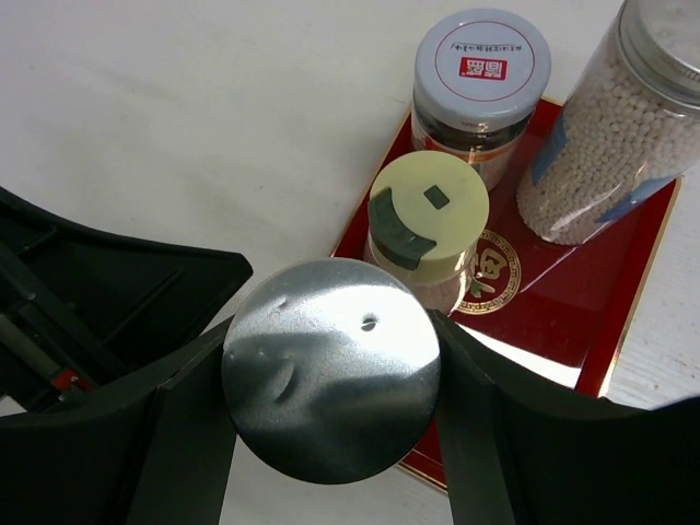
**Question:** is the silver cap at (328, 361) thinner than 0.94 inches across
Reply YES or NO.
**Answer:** NO

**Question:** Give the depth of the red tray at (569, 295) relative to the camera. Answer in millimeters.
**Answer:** 257 millimeters

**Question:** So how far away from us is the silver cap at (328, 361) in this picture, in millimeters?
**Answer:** 106 millimeters

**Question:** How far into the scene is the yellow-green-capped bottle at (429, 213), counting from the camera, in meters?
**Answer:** 0.166 meters

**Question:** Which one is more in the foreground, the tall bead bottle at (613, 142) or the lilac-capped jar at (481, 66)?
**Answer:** The tall bead bottle

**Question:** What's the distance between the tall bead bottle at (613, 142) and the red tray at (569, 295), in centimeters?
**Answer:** 11.5 centimeters

